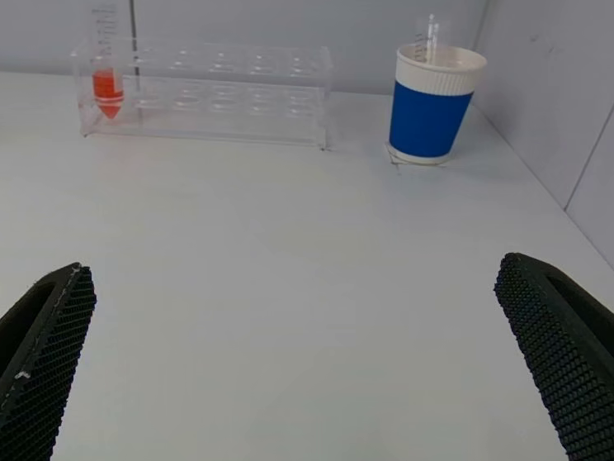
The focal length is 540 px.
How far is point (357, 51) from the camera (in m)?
0.642
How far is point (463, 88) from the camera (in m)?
0.452
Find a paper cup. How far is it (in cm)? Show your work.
Position in the image: (435, 87)
Endpoints: (431, 164), (442, 47)
Size in the image = √((442 − 431)² + (164 − 47)²) = 118 px
Real size ≈ 10.8 cm
Distance from the camera = focal length × real size / size in the image = 540 × 10.8 / 118 = 49.4 cm
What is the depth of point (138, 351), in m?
0.296
